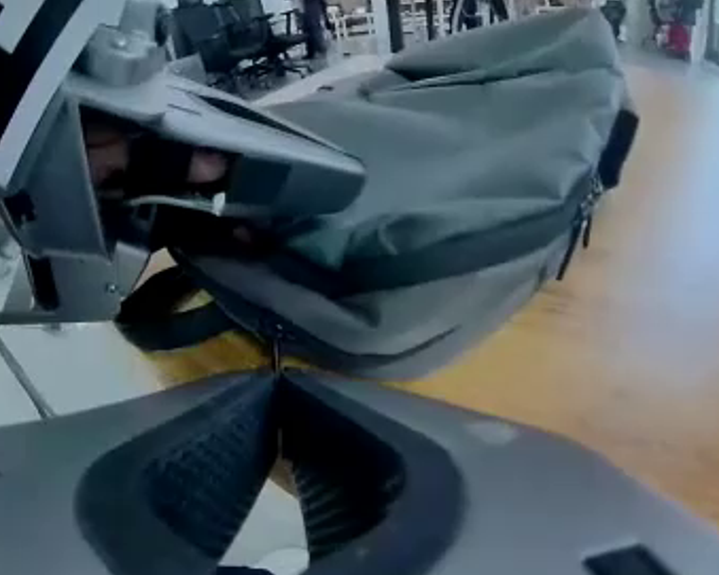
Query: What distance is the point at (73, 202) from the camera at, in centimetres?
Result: 8.4 cm
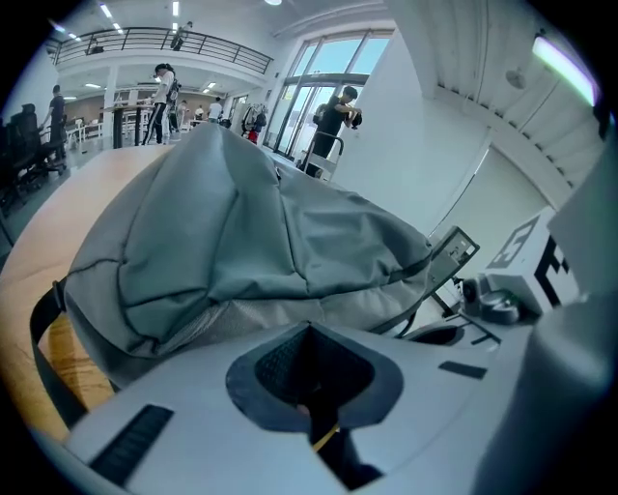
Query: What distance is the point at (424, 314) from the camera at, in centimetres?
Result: 153.8 cm
